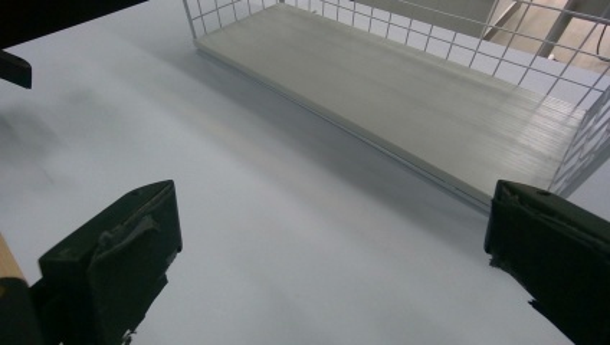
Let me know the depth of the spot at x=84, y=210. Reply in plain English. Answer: The z-distance from the camera to the spot at x=84, y=210 is 24.0cm.
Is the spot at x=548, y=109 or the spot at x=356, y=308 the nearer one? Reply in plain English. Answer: In the comparison between the spot at x=548, y=109 and the spot at x=356, y=308, the closer to the camera is the spot at x=356, y=308.
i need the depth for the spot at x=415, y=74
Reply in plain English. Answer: From the lens, the spot at x=415, y=74 is about 32.1cm away.
